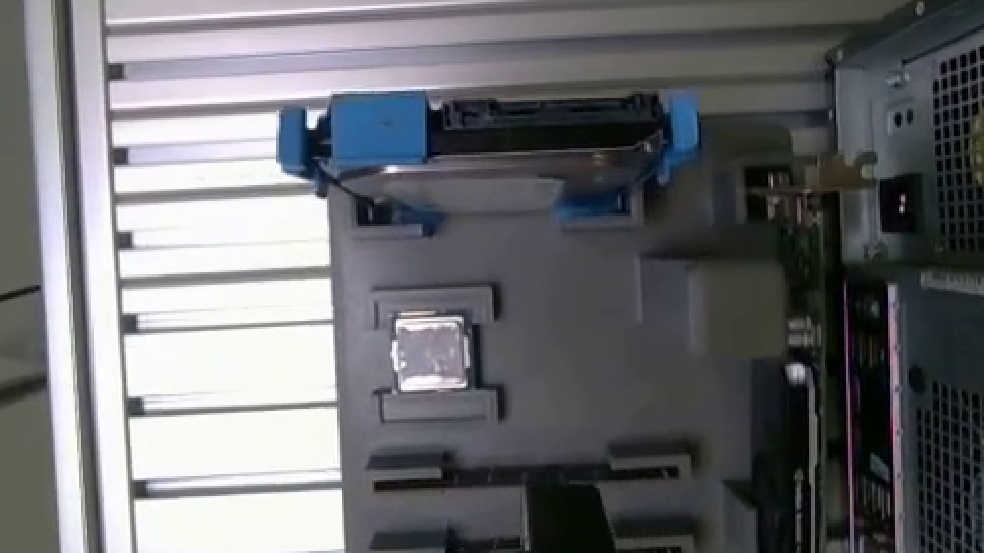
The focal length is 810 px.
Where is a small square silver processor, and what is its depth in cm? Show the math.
Location: (429, 342)
Opposite edges: (393, 353), (470, 353)
Size in pixels = 470 - 393 = 77 px
Real size: about 3.4 cm
Depth = focal length * real size / size in pixels = 810 * 3.4 / 77 = 35.8 cm
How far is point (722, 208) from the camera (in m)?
0.355
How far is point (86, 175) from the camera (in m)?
0.376
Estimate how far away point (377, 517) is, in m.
0.370
